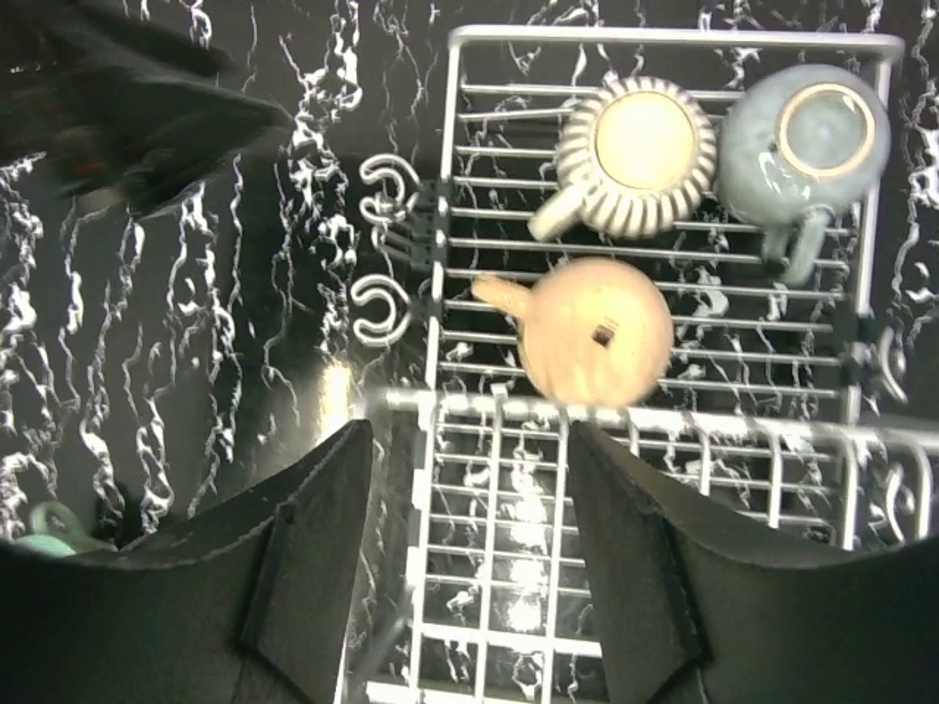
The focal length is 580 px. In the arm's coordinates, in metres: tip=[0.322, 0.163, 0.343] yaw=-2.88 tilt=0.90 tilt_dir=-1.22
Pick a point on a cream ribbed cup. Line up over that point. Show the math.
Cream ribbed cup: at (641, 140)
Where the gripper would land: (516, 392)
Offset right in the image ≈ 0.082 m
Offset up in the image ≈ 0.157 m
Image right, in the arm's axes = (cos(yaw), sin(yaw)) = (cos(-2.88), sin(-2.88)) = (-0.966, -0.259)
Image up, in the arm's axes = (-sin(yaw), cos(yaw)) = (0.259, -0.966)
Move = offset right × image right + offset up × image up = 0.082 × (-0.966, -0.259) + 0.157 × (0.259, -0.966) = (-0.039, -0.173) m
Goal = tip + move = (0.322, 0.163) + (-0.039, -0.173) = (0.283, -0.010) m
Distance to move = √((-0.039)² + (-0.173)²) = 0.177 m
Lined up to begin with (within 0.02 m)? 0.177 ≥ 0.02, so no
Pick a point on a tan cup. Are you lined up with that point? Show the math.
Tan cup: at (599, 330)
Where the gripper would land: (516, 392)
Offset right in the image ≈ 0.054 m
Offset up in the image ≈ 0.040 m
Image right, in the arm's axes = (cos(yaw), sin(yaw)) = (cos(-2.88), sin(-2.88)) = (-0.966, -0.259)
Image up, in the arm's axes = (-sin(yaw), cos(yaw)) = (0.259, -0.966)
Move = offset right × image right + offset up × image up = 0.054 × (-0.966, -0.259) + 0.040 × (0.259, -0.966) = (-0.042, -0.053) m
Goal = tip + move = (0.322, 0.163) + (-0.042, -0.053) = (0.280, 0.110) m
Distance to move = √((-0.042)² + (-0.053)²) = 0.068 m
Lined up (within 0.02 m)? 0.068 ≥ 0.02, so no
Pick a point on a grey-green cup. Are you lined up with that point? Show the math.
Grey-green cup: at (812, 132)
Where the gripper would land: (516, 392)
Offset right in the image ≈ 0.179 m
Offset up in the image ≈ 0.154 m
Image right, in the arm's axes = (cos(yaw), sin(yaw)) = (cos(-2.88), sin(-2.88)) = (-0.966, -0.259)
Image up, in the arm's axes = (-sin(yaw), cos(yaw)) = (0.259, -0.966)
Move = offset right × image right + offset up × image up = 0.179 × (-0.966, -0.259) + 0.154 × (0.259, -0.966) = (-0.133, -0.195) m
Goal = tip + move = (0.322, 0.163) + (-0.133, -0.195) = (0.189, -0.032) m
Distance to move = √((-0.133)² + (-0.195)²) = 0.236 m
Lined up (within 0.02 m)? 0.236 ≥ 0.02, so no
